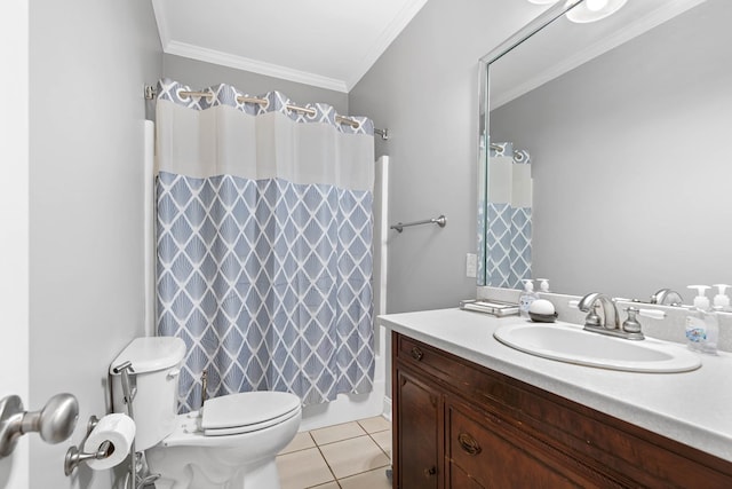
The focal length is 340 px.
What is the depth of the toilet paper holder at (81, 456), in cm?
76.1
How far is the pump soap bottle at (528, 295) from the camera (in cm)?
129.6
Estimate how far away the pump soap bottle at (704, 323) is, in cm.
83.0
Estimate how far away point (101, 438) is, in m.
0.808
